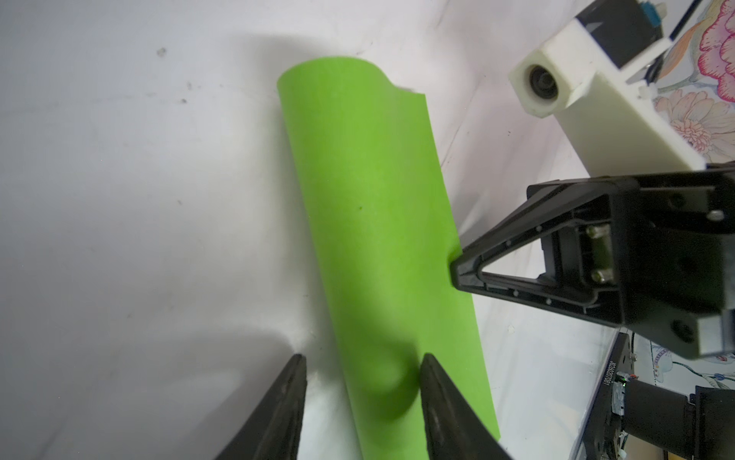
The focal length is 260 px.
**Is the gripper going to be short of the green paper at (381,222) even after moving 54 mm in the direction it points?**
no

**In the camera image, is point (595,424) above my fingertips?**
no

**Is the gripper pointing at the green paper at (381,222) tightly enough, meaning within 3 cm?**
no

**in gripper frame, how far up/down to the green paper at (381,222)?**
up by 46 mm

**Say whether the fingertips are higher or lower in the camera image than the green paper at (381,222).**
lower

